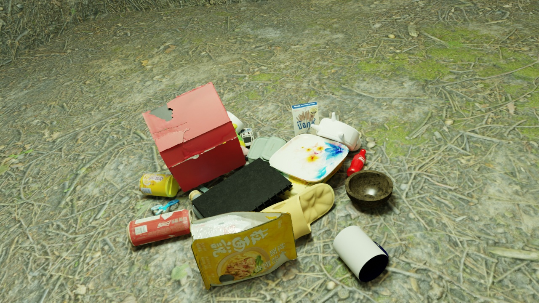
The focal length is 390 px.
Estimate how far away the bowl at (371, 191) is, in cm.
102.0
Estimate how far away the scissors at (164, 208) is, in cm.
108.0
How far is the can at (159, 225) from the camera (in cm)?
102.2
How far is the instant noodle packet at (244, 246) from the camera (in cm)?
86.3
